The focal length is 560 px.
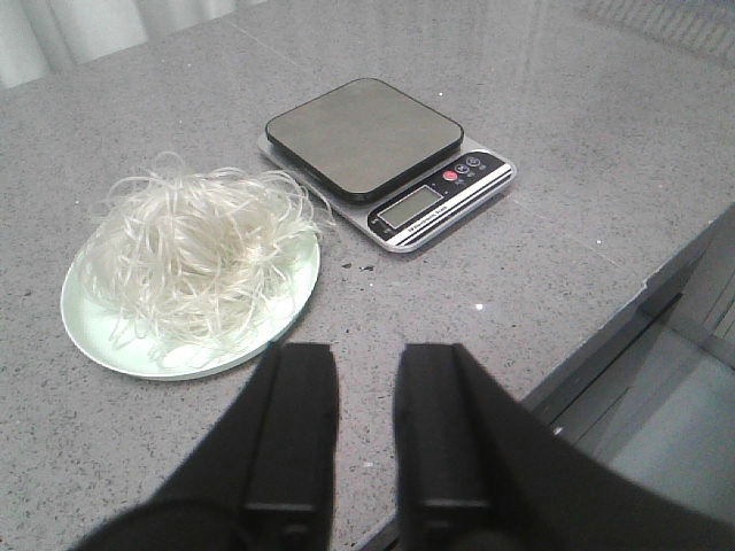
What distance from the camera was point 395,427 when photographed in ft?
0.30

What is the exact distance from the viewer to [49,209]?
49.8cm

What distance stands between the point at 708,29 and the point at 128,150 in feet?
2.23

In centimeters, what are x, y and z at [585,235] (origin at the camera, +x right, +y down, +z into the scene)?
(17.2, -1.1, 44.8)

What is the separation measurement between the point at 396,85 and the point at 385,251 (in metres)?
0.26

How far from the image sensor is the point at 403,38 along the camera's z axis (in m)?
0.70

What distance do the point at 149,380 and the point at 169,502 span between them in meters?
0.33

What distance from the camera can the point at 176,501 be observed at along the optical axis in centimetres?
6.8

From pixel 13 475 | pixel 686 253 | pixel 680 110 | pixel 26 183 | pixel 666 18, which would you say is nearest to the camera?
pixel 13 475

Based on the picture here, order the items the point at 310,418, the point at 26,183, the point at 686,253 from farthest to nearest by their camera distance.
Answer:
the point at 26,183 > the point at 686,253 > the point at 310,418

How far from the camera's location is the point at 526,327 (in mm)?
389

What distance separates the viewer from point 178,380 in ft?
1.22

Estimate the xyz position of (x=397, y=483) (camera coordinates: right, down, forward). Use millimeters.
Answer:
(17, 134, 326)

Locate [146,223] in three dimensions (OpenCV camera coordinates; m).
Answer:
(-0.138, -0.017, 0.353)

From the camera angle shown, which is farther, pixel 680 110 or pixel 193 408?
pixel 680 110

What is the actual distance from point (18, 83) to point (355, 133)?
436mm

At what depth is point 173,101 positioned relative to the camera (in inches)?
24.36

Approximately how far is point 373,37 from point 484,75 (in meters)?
0.16

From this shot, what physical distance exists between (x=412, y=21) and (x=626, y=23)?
0.26 m

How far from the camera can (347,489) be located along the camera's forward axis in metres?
0.32

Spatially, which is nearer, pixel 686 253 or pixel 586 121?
pixel 686 253

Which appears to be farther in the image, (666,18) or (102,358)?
(666,18)

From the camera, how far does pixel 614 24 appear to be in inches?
27.63
